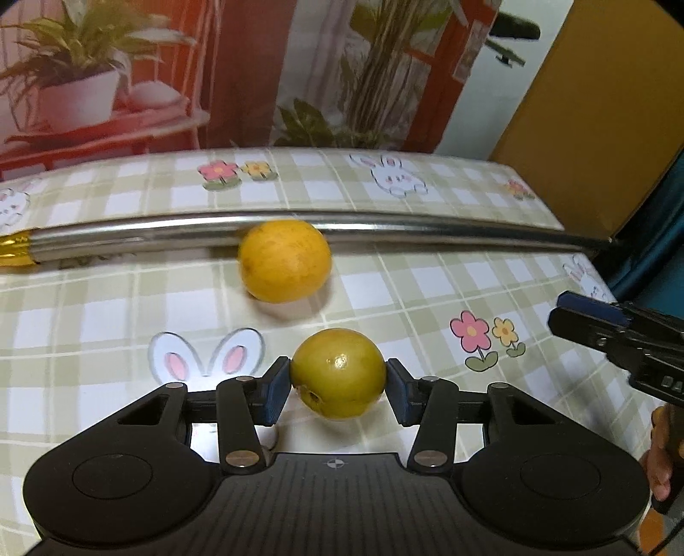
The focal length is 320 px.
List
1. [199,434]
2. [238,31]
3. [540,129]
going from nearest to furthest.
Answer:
[199,434], [238,31], [540,129]

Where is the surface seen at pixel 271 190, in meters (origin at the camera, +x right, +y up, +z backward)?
(-0.060, 0.090, -0.281)

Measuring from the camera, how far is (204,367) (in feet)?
0.569

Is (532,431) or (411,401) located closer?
(532,431)

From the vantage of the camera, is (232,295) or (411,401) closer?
(411,401)

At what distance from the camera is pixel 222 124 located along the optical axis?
1.453 ft

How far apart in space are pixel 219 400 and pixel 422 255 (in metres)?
0.228

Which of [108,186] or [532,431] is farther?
[108,186]

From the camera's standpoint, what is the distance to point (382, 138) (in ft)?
1.895

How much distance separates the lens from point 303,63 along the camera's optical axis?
404mm

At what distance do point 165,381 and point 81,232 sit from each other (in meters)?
0.127

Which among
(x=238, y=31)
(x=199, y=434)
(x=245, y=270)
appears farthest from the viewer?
(x=238, y=31)

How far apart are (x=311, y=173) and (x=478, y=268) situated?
0.193 meters

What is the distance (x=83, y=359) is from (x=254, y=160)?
0.820 feet

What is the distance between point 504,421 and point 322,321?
153mm

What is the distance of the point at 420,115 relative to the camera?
0.556m

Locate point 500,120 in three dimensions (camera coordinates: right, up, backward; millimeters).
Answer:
(578, 595, -905)

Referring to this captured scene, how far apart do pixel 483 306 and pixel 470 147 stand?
0.929 meters

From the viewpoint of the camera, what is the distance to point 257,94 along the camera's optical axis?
423 mm

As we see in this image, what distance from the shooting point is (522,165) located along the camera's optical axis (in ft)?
1.602

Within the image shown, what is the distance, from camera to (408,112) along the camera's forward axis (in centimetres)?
54.2

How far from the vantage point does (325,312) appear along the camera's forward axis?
0.711 feet

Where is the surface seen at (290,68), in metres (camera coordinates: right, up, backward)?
(-0.070, 0.339, -0.405)
